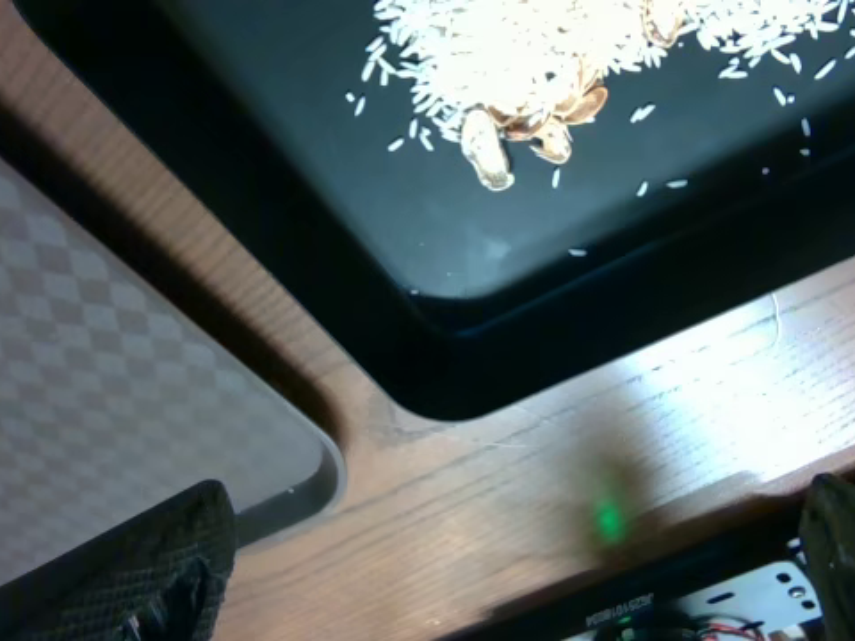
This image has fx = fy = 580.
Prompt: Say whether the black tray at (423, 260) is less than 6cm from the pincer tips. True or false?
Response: false

